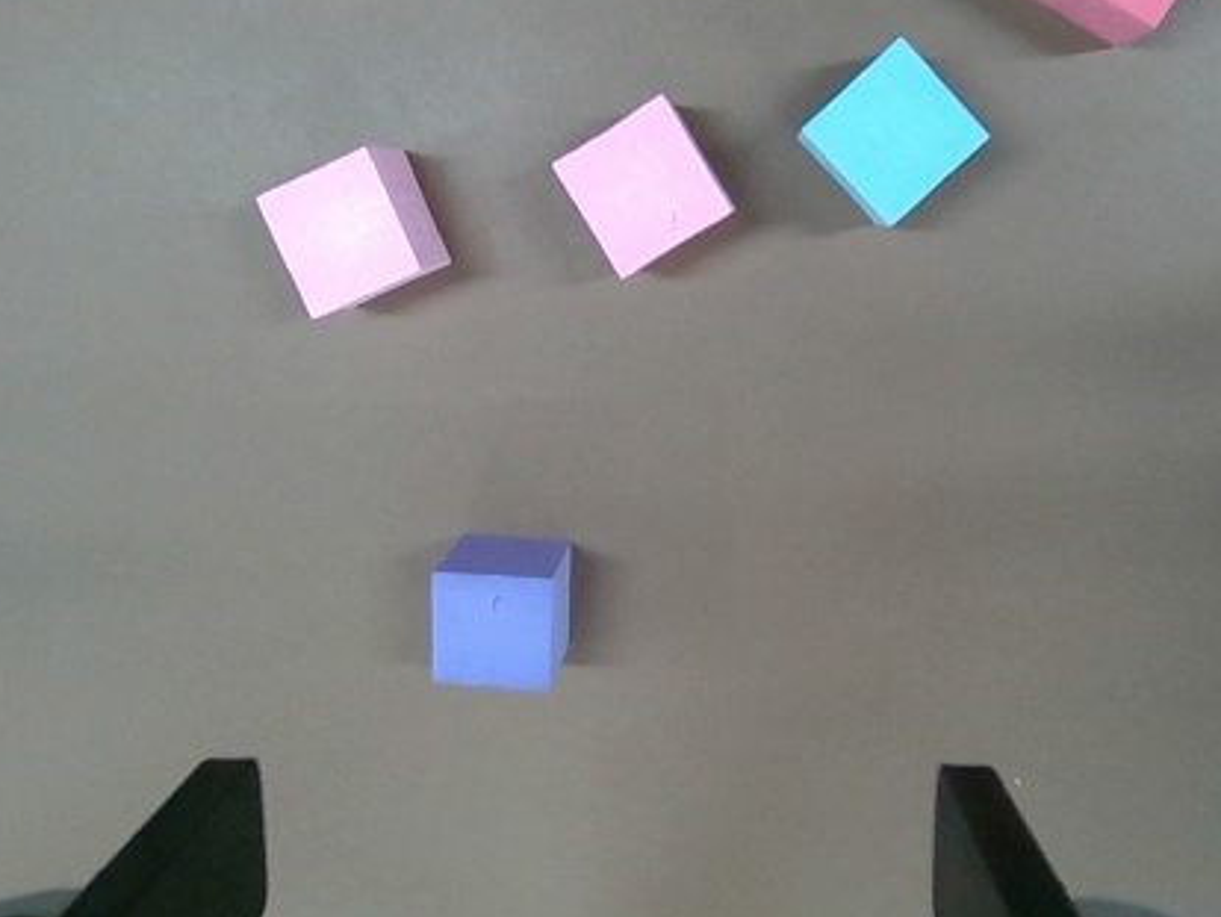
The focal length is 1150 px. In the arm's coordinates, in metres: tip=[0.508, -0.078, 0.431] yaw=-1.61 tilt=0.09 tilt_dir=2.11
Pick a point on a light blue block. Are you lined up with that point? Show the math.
Light blue block: at (892, 134)
Spot straight below the gripper: (715, 401)
Error right in the picture ≈ 0.083 m
Error up in the picture ≈ 0.129 m
Picture right, in the arm's axes = (cos(yaw), sin(yaw)) = (cos(-1.61), sin(-1.61)) = (-0.039, -0.999)
Picture up, in the arm's axes = (-sin(yaw), cos(yaw)) = (0.999, -0.039)
Move = error right × picture right + error up × picture up = 0.083 × (-0.039, -0.999) + 0.129 × (0.999, -0.039) = (0.126, -0.088) m
Goal = tip + move = (0.508, -0.078) + (0.126, -0.088) = (0.634, -0.166) m
Distance to move = √(0.126² + (-0.088)²) = 0.154 m
Lined up (within 0.02 m)? 0.154 ≥ 0.02, so no
